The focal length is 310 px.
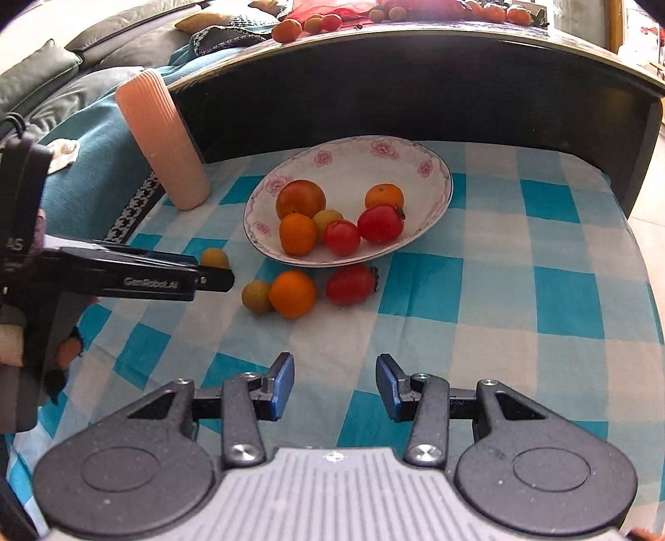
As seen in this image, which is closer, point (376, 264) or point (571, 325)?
point (571, 325)

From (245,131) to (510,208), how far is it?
341 millimetres

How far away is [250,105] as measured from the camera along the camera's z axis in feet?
1.090

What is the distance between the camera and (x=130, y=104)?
0.235m

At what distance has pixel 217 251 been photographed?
0.267 metres

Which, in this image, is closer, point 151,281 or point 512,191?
point 151,281

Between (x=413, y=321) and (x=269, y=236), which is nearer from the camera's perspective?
(x=413, y=321)

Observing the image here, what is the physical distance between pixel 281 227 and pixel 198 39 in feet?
2.259

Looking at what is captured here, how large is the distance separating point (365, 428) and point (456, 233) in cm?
16.8

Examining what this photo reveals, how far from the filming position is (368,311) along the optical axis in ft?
0.715

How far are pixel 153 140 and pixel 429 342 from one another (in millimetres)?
344

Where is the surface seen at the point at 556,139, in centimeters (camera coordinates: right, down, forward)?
(24.7, -16.6, 24.8)

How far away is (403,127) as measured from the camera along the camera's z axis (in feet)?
1.024

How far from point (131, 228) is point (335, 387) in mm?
360

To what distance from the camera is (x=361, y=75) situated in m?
0.268

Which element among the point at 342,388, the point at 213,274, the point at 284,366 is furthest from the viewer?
the point at 213,274

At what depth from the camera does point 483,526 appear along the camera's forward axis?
0.118ft

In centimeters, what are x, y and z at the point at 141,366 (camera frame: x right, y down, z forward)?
(-17.2, 6.8, 23.3)

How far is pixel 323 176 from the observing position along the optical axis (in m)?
0.313

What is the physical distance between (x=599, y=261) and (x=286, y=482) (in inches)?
10.60

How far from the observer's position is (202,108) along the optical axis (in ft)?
1.153

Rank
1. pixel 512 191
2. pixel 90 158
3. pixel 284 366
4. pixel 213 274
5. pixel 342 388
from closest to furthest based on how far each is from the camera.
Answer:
pixel 284 366 → pixel 342 388 → pixel 213 274 → pixel 512 191 → pixel 90 158

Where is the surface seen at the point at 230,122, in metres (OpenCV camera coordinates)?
(-0.142, -0.228, 0.365)
